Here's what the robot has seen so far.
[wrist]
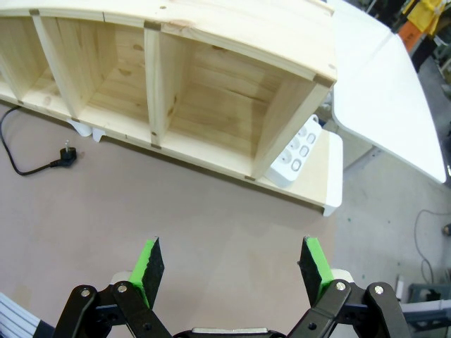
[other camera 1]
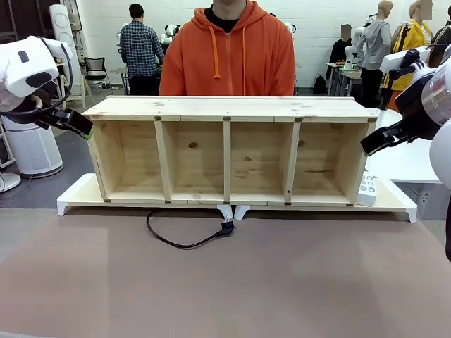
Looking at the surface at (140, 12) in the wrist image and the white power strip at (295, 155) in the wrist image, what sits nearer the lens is the surface at (140, 12) in the wrist image.
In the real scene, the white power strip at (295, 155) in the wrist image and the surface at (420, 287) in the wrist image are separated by 185 cm, point to point.
